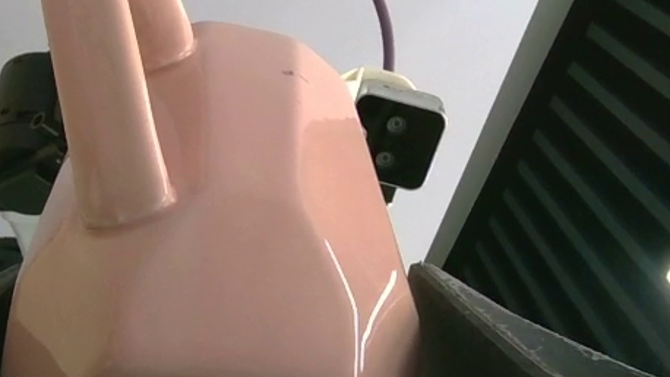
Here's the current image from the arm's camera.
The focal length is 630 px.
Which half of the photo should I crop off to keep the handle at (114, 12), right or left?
right
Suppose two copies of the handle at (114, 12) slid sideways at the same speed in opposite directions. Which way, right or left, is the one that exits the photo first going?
left
